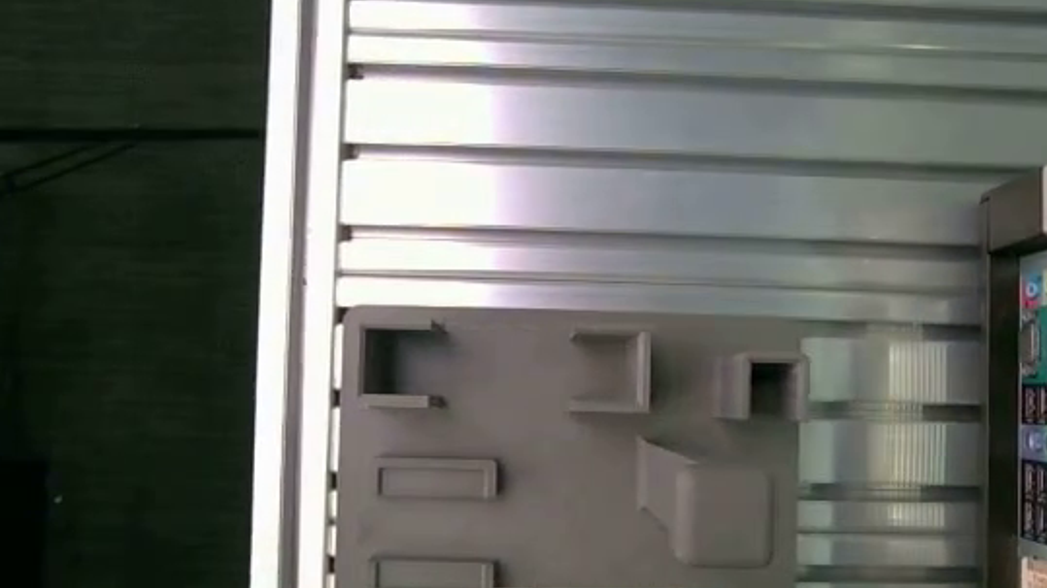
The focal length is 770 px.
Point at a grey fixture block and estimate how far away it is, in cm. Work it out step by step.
Position in the image: (711, 507)
Edges: (705, 462), (705, 565)
Size in the image = 565 − 462 = 103 px
Real size ≈ 3.0 cm
Distance from the camera = focal length × real size / size in the image = 770 × 3.0 / 103 = 22.4 cm
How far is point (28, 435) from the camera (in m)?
1.193
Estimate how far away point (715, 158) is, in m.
0.376
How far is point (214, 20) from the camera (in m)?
1.218
